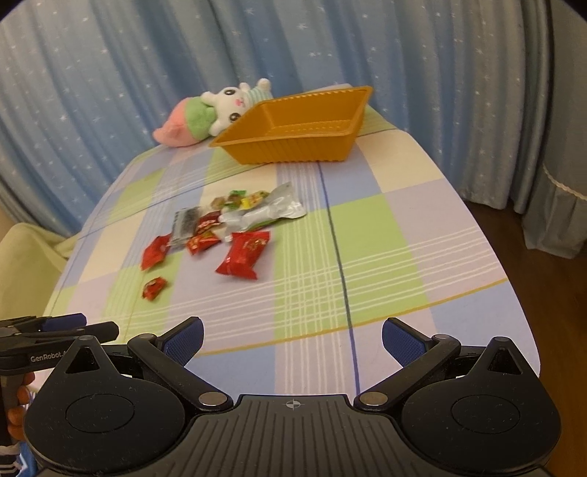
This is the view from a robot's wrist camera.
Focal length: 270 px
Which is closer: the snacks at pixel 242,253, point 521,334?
Point 521,334 is closest.
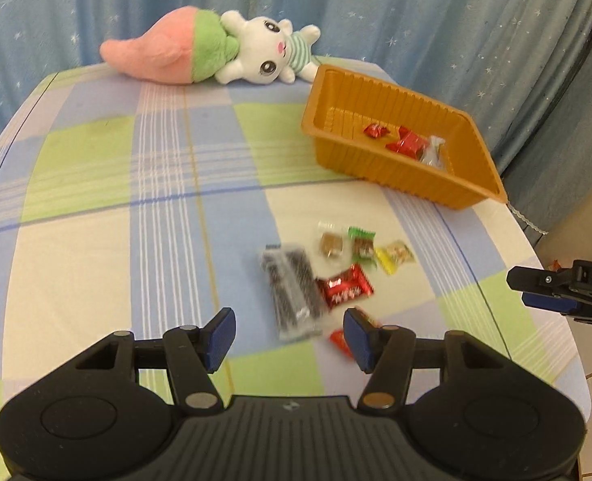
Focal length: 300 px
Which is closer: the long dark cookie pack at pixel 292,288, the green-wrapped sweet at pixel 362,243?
The long dark cookie pack is closest.
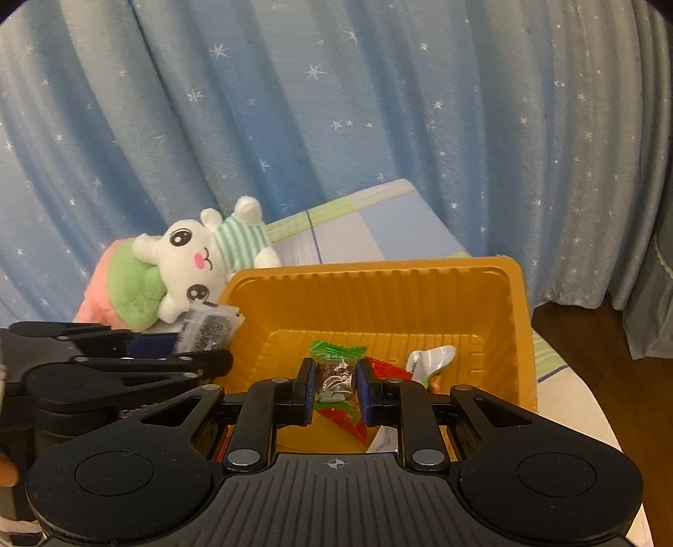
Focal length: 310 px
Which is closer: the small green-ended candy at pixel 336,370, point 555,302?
The small green-ended candy at pixel 336,370 is closest.
